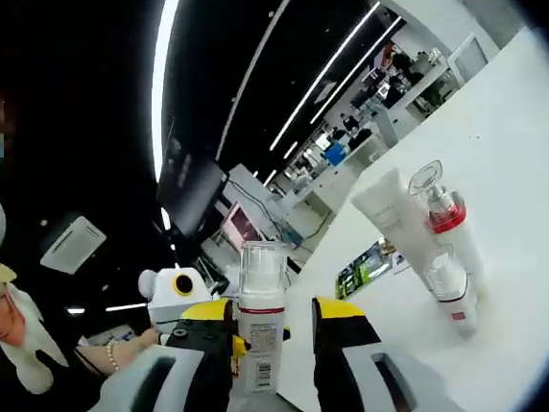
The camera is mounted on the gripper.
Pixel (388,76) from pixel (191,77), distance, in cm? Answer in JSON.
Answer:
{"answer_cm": 426.5}
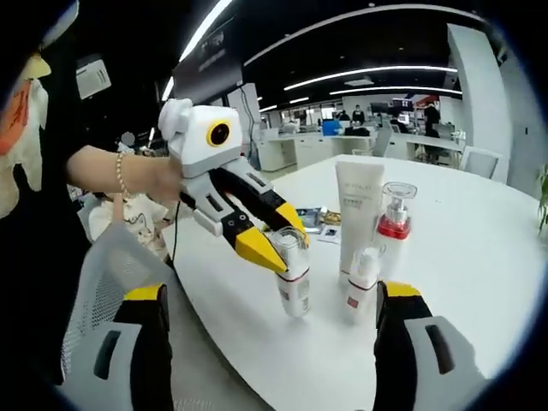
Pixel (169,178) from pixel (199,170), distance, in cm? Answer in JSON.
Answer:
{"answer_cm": 5.5}
